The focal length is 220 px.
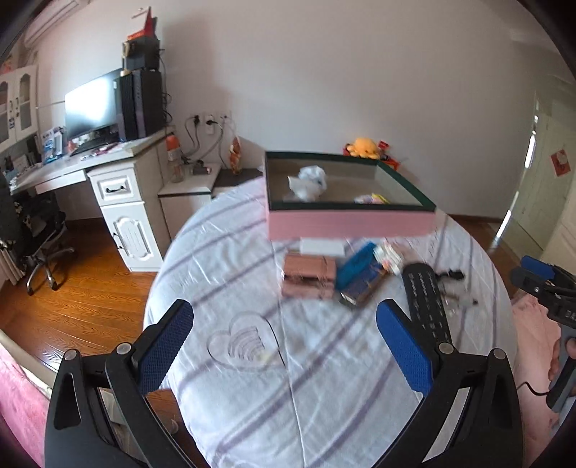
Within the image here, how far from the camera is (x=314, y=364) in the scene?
0.545 feet

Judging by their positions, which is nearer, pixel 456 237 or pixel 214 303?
pixel 214 303

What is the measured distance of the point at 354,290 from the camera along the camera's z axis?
0.725ft

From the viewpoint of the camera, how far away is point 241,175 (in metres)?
1.266

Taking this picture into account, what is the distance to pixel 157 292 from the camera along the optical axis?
8.61 inches

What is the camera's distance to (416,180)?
1.536 metres

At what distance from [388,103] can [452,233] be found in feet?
4.162

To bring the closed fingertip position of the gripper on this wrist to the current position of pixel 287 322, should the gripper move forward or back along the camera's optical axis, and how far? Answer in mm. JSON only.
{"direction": "forward", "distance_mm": 71}

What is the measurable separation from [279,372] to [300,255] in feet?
0.375

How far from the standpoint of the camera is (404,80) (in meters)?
1.058

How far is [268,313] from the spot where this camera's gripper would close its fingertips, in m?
0.089

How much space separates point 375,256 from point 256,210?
200 millimetres

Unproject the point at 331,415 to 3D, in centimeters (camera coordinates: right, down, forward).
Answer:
(3.7, 13.8, 12.8)

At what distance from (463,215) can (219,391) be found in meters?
2.651

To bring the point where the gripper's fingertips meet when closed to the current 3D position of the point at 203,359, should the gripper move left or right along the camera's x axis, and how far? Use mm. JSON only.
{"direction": "left", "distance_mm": 69}

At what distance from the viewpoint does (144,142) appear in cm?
80.5

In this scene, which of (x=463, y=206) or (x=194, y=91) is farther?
(x=463, y=206)

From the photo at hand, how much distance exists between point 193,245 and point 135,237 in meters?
0.948

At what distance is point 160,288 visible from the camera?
0.729 feet

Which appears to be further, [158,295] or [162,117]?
[162,117]

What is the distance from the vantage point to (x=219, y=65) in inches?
37.71

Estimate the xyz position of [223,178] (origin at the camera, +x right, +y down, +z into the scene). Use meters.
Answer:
(-0.350, -0.342, 1.231)

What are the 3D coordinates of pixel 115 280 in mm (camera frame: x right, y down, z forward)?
(-1016, 267, 1047)

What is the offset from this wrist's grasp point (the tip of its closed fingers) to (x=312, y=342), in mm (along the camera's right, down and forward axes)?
(27, 61, 54)

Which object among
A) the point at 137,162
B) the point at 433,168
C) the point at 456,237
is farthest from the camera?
the point at 433,168

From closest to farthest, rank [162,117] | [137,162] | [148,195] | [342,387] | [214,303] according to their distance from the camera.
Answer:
[342,387], [214,303], [137,162], [148,195], [162,117]

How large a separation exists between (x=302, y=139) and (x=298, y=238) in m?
1.173
